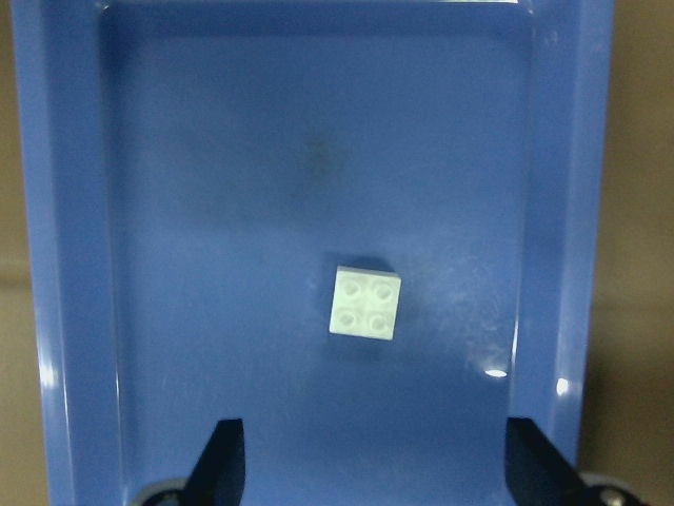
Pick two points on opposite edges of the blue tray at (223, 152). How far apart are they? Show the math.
Physical size ≈ 26.8 cm
Opposite edges: (32, 253), (592, 253)
Size in the image = 592 - 32 = 560 px
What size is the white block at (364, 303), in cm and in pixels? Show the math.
Physical size ≈ 3.5 cm
Opposite edges: (361, 335), (369, 270)
Size in the image = √((369 - 361)² + (335 - 270)²) = 65 px
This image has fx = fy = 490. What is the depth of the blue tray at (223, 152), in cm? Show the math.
Depth = focal length × physical size / size in the image = 490 × 26.8 / 560 = 23.4 cm
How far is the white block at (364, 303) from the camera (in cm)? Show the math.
Depth = focal length × physical size / size in the image = 490 × 3.5 / 65 = 26.4 cm
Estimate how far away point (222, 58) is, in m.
0.25
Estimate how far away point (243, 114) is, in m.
0.26
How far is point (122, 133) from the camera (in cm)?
25.7
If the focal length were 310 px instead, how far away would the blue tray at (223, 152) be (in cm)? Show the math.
Depth = focal length × physical size / size in the image = 310 × 26.8 / 560 = 14.8 cm
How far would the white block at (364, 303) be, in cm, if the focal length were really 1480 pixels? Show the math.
Depth = focal length × physical size / size in the image = 1480 × 3.5 / 65 = 79.7 cm
